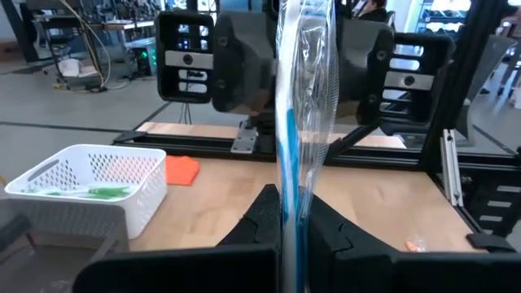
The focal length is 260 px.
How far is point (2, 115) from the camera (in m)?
2.95
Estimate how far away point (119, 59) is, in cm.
433.6
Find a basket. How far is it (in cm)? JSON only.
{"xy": [87, 163], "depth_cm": 50.2}
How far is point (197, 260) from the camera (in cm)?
3.6
